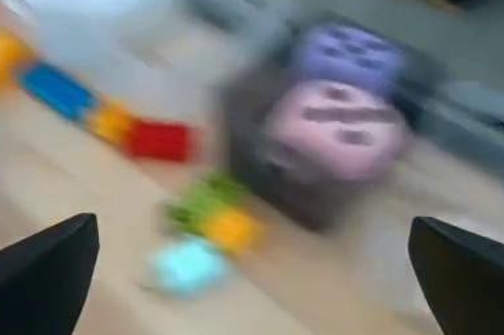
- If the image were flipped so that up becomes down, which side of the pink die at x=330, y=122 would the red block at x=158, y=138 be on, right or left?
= left
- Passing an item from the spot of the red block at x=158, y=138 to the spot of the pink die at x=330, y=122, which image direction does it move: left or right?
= right
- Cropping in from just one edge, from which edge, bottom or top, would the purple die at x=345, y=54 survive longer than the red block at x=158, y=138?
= bottom
